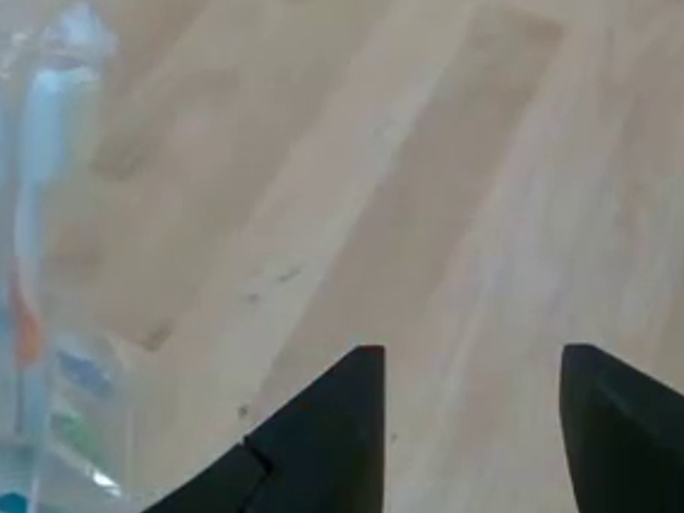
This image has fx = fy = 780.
Can you estimate how far the surface at (x=123, y=87) is from the surface at (x=133, y=334)?
A) 142 millimetres
B) 80 millimetres
-> A
Which of the surface at (x=210, y=53) or the surface at (x=133, y=334) is the shorter distance from the camera?
A) the surface at (x=210, y=53)
B) the surface at (x=133, y=334)
-> B
Let me check the distance from the surface at (x=642, y=104) to the surface at (x=402, y=109).
A) 77 millimetres
B) 50 millimetres
C) 32 millimetres
D) 118 millimetres
-> D
Tell me how far into the scene the surface at (x=354, y=504) sits, measured from the camera.
A) 78 millimetres
B) 120 millimetres
-> A
